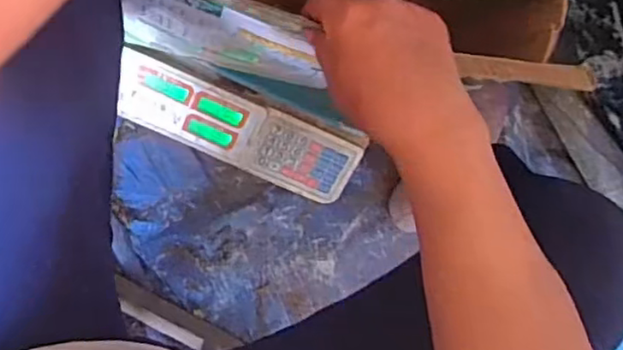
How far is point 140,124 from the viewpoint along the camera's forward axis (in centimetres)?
77.0

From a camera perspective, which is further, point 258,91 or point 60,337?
point 258,91

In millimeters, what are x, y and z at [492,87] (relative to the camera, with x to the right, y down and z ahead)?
(231, -115, 858)

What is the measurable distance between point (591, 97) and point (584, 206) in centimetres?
47.4

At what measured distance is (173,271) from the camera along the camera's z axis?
0.784 metres

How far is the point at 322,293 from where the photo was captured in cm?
83.6

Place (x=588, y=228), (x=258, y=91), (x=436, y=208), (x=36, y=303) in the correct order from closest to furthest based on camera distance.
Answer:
(x=436, y=208) < (x=36, y=303) < (x=588, y=228) < (x=258, y=91)

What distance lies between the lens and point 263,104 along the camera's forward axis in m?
0.760

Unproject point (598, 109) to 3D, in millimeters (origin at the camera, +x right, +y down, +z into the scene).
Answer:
(373, -87, 886)

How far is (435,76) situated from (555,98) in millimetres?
593

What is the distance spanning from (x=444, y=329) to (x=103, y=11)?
284 millimetres

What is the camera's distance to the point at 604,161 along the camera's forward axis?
88.6 cm

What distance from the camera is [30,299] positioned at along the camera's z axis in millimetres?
399

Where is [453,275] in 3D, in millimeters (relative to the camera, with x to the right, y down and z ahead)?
(75, 54, 360)

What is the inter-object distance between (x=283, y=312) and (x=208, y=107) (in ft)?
0.917

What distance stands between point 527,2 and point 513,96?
31.4cm

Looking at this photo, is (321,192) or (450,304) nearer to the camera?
(450,304)

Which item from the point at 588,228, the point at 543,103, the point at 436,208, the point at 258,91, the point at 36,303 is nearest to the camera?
the point at 436,208

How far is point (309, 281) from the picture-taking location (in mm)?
836

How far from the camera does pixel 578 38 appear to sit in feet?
2.853

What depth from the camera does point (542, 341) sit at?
348 millimetres

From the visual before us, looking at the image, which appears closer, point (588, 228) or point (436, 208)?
point (436, 208)

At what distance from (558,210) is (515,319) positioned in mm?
175
